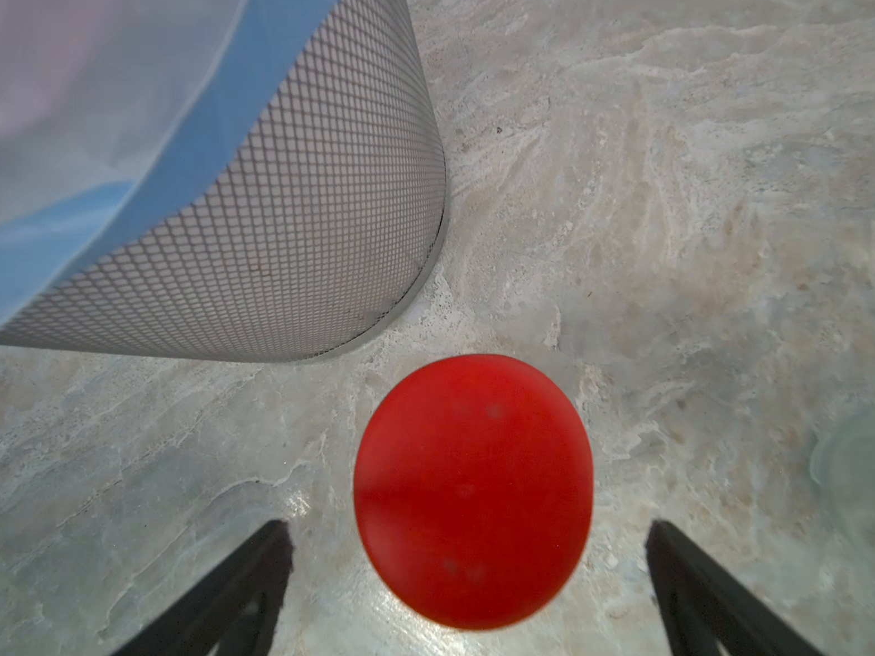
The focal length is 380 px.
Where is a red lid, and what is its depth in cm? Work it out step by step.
Location: (472, 487)
Edges: (354, 492), (592, 492)
Size in the image = 592 - 354 = 238 px
Actual size ≈ 6.4 cm
Depth = focal length * actual size / size in the image = 380 * 6.4 / 238 = 10.2 cm
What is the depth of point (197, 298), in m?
0.127
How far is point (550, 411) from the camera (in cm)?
10.0
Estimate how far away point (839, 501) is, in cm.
19.4
